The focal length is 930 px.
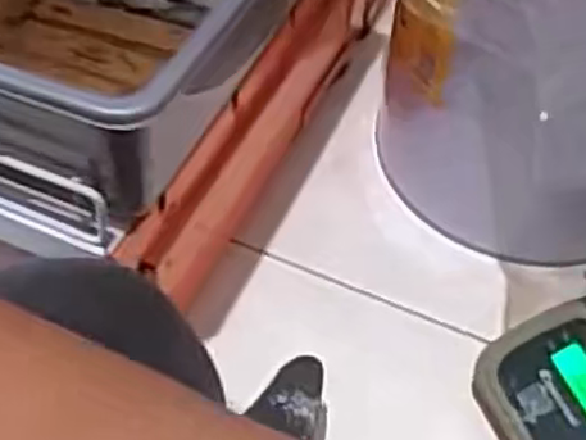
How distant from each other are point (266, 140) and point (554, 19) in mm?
289

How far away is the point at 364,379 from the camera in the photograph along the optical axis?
75.0cm

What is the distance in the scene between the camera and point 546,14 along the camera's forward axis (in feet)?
1.773

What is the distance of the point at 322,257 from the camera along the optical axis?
809mm

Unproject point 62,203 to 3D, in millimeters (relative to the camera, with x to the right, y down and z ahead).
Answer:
(-140, -11, 563)

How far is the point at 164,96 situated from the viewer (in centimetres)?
47.0

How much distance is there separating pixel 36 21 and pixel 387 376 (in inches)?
14.93

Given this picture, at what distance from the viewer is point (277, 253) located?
2.639ft

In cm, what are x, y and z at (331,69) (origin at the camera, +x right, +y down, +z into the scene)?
(3.7, -14.6, 89.4)

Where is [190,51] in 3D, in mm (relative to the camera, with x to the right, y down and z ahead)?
(-53, -86, 473)

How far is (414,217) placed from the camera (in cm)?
81.5

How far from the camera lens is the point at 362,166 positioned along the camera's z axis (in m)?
0.834

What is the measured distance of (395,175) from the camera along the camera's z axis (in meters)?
0.817

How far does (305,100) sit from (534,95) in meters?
0.309

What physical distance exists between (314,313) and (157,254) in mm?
202

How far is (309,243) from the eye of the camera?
2.673 feet

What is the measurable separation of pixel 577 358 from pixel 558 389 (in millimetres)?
25

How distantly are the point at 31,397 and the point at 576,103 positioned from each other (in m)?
0.341
